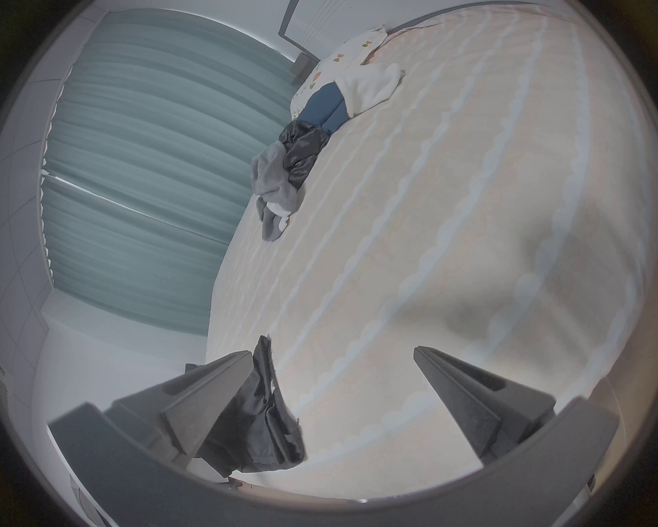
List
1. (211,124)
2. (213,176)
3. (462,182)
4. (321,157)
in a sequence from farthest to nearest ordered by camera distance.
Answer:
1. (213,176)
2. (211,124)
3. (321,157)
4. (462,182)

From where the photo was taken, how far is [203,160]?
111.0 centimetres

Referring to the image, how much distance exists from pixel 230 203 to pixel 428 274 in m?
1.685

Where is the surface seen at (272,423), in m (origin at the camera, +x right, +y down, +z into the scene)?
(-0.087, 0.246, 0.213)

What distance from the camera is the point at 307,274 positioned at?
27.7 cm

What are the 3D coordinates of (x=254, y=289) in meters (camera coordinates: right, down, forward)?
(-0.203, 0.067, 0.461)

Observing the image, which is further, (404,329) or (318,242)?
(318,242)

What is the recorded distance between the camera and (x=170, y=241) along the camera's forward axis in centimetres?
135.3

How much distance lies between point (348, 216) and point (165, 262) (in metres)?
2.100

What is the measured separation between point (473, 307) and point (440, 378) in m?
0.067

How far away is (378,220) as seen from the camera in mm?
196

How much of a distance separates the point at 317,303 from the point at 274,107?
62.81 inches

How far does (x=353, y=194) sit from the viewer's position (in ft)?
0.806

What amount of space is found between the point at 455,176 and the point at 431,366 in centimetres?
15.9

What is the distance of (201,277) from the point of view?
1.712 m

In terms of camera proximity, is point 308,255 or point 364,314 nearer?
point 364,314

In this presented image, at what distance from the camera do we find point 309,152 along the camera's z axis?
403 millimetres

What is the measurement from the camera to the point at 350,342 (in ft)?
0.576

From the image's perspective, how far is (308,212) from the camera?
1.118ft

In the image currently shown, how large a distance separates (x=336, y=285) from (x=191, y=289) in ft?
7.317

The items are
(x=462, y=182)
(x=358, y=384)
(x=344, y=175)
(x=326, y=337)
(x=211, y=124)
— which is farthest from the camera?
(x=211, y=124)

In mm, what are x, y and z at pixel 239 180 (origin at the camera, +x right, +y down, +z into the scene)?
(-761, -714, 1327)

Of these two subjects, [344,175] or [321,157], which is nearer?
[344,175]
